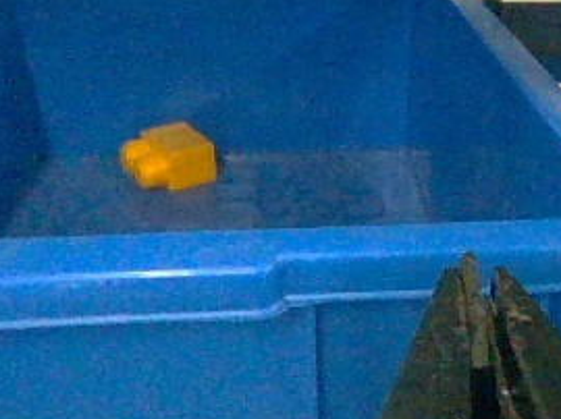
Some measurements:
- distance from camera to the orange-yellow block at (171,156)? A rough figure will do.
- 626 mm
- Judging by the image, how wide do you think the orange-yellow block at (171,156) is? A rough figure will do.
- 70 mm
